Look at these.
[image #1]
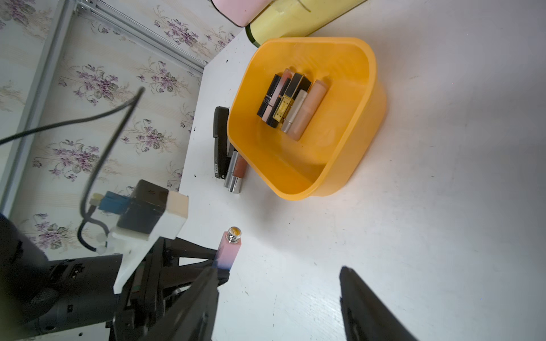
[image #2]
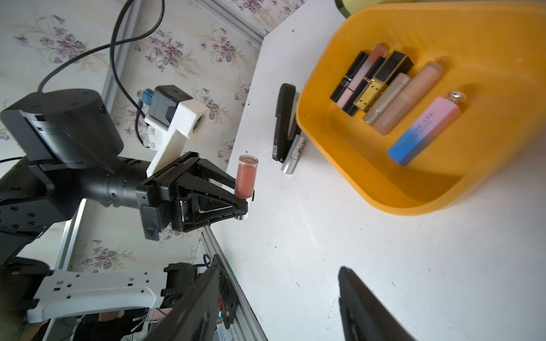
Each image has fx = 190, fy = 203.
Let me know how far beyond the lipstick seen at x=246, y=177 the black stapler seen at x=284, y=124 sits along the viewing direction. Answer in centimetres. Roughly 17.5 centimeters.
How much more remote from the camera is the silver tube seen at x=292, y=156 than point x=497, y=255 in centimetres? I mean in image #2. Roughly 22.5 centimeters.
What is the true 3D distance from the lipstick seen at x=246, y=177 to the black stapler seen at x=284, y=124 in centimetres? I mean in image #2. Roughly 20.5 centimeters.
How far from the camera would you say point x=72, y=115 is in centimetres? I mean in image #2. Roughly 17.8 centimeters.
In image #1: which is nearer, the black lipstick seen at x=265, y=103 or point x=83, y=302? Point x=83, y=302.
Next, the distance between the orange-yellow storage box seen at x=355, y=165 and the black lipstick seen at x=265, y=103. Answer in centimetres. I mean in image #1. Roughly 21.0 centimeters.
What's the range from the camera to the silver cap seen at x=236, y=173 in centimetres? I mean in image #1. Roughly 39.0 centimeters.
